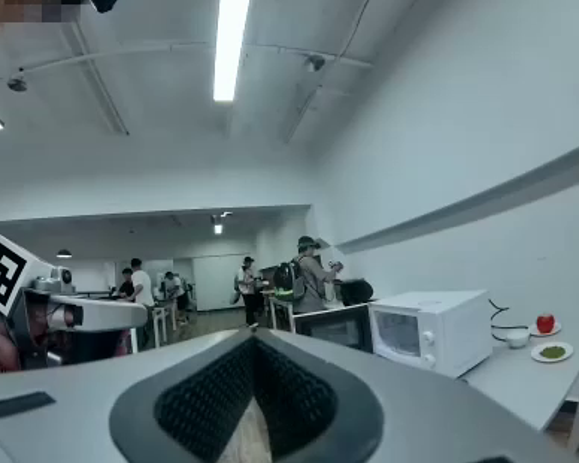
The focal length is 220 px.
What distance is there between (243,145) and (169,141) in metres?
1.136

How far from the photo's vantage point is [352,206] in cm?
272.8

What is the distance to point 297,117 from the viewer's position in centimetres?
281.6

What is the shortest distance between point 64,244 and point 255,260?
4472 mm

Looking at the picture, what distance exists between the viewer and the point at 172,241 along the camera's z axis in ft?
15.144

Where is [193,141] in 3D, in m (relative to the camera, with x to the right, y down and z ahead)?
(-1.415, -1.350, 3.005)

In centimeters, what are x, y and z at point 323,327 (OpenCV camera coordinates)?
(15.8, 43.6, 99.1)

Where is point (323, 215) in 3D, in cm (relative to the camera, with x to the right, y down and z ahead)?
(50.2, -23.2, 335.9)

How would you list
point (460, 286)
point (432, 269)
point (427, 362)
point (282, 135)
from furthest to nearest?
point (282, 135), point (432, 269), point (460, 286), point (427, 362)

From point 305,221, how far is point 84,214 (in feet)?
11.036

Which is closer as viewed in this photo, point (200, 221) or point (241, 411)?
point (241, 411)

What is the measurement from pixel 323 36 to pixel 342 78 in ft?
2.008

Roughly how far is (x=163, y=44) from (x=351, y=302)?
2.680 m

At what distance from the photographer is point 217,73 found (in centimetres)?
159.4

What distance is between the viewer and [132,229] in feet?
14.073

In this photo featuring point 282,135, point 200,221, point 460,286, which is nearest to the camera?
point 460,286

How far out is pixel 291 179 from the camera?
338.3 cm

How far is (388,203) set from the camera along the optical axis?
7.057 ft

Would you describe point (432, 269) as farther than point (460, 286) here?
Yes

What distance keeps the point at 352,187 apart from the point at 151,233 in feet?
14.005

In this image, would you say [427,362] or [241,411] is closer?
[241,411]

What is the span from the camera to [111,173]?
2.564 meters

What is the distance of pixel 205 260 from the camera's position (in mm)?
5019
